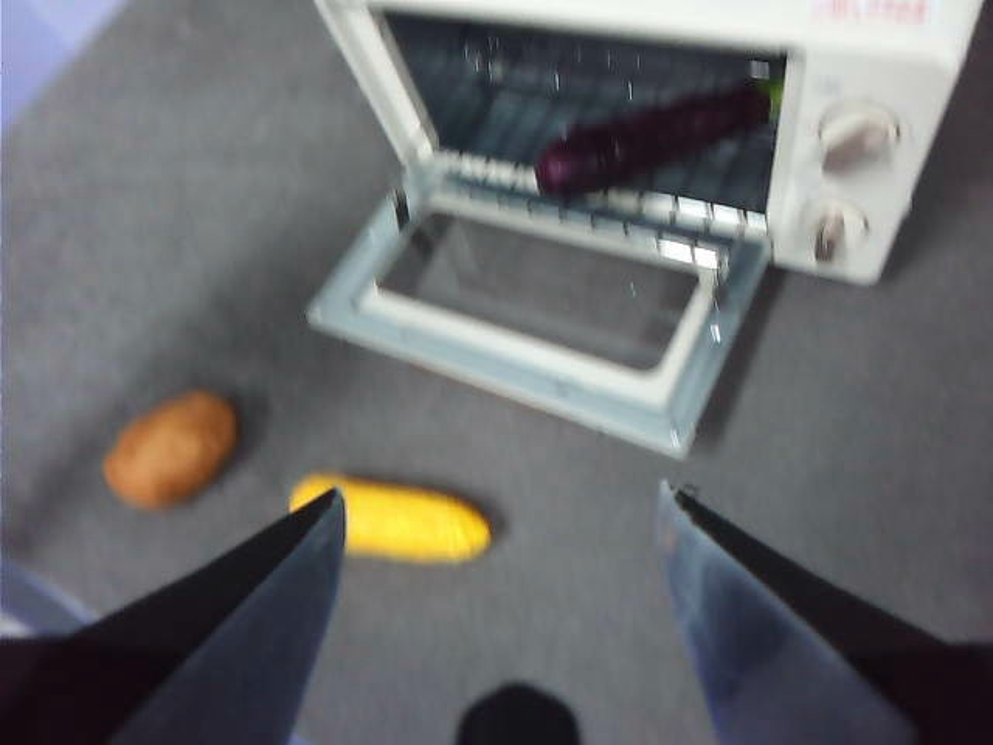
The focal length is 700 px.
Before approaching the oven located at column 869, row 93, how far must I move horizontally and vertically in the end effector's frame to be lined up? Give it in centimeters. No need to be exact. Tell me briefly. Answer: You'd move 17 centimeters to the right and 7 centimeters up.
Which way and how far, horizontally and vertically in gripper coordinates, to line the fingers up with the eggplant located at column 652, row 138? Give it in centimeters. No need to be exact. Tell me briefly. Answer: Shift 9 centimeters to the right and 5 centimeters up.
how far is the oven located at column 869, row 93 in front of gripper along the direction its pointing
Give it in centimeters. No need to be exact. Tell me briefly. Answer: The oven located at column 869, row 93 is 24 centimeters ahead.
